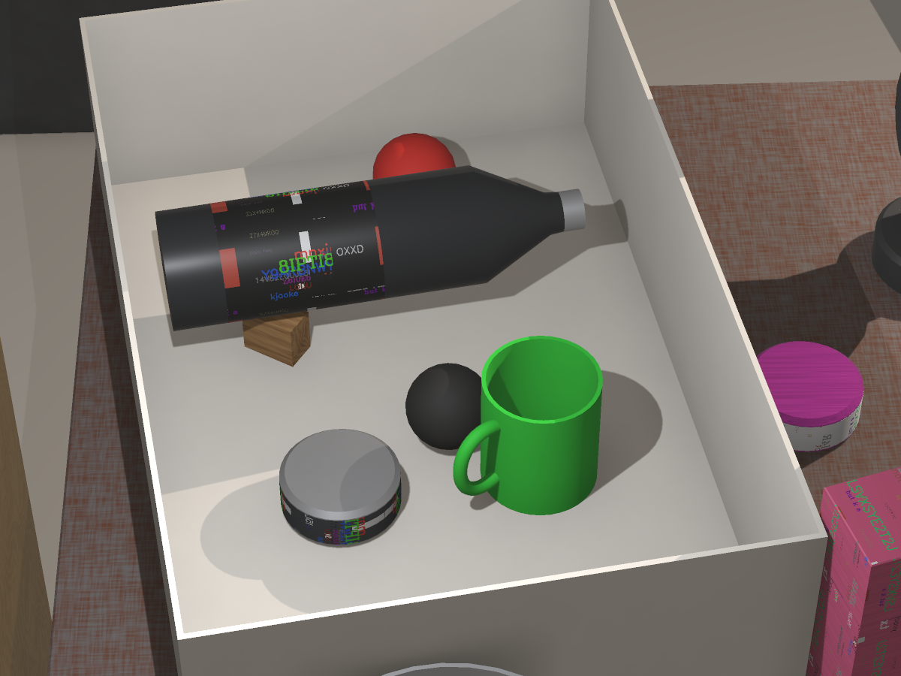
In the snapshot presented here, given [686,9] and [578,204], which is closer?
[578,204]

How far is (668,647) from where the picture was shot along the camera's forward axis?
1.60 meters

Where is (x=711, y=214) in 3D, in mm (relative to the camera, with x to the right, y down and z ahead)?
(206, -98, 2009)

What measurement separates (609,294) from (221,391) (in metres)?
0.31

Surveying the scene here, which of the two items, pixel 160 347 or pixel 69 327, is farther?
pixel 69 327

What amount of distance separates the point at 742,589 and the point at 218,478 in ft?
1.39

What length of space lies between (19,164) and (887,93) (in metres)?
1.47

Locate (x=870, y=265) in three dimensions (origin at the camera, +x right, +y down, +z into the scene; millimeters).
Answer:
(325, -56, 1968)

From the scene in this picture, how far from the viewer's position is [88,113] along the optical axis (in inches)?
129.11

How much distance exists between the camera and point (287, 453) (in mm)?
1786

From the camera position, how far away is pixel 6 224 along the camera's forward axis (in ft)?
10.45

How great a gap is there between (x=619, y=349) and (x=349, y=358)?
0.20 metres

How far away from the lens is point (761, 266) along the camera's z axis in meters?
1.97

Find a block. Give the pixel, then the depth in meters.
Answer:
[278,336], 1.873 meters

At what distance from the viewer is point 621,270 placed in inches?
77.17

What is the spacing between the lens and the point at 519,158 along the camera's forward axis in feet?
6.73

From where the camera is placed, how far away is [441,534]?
1.77 m

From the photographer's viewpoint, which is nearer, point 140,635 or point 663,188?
point 140,635
